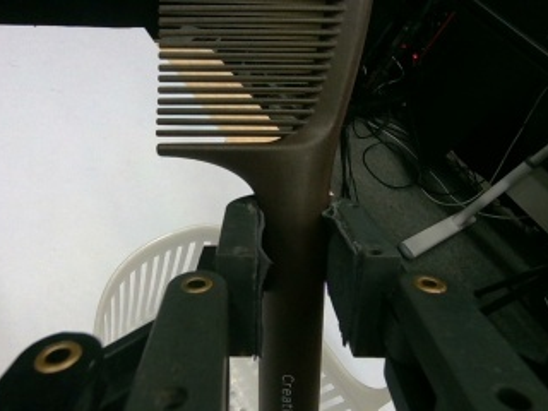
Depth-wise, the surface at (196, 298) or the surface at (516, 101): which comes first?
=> The surface at (196, 298) is nearer.
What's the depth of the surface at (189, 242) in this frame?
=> Its depth is about 19.0 centimetres.
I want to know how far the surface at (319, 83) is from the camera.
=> It's roughly 7.9 centimetres from the lens.
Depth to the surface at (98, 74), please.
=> Roughly 37.0 centimetres.
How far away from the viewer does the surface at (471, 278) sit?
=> The camera is 137.3 centimetres from the surface at (471, 278).
